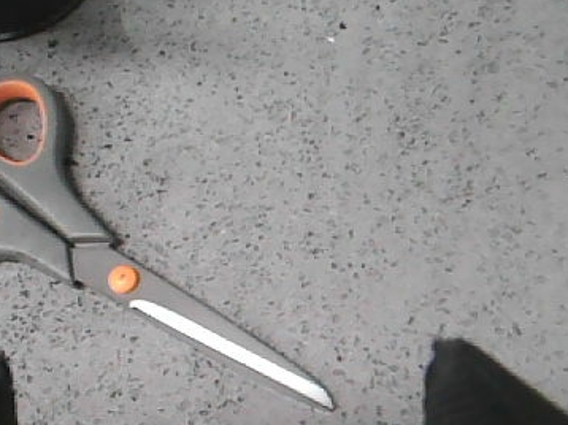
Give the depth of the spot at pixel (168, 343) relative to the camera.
It's roughly 260 millimeters from the lens.
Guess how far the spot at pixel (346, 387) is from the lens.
The depth is 247 millimeters.
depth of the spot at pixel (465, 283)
The depth is 262 millimeters.
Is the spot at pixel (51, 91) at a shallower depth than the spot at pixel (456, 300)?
No.
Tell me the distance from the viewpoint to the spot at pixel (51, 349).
I'd say 262 millimeters.
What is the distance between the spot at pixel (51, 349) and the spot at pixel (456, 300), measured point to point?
136 millimeters or so.
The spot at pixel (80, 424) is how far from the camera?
Around 249 millimeters.
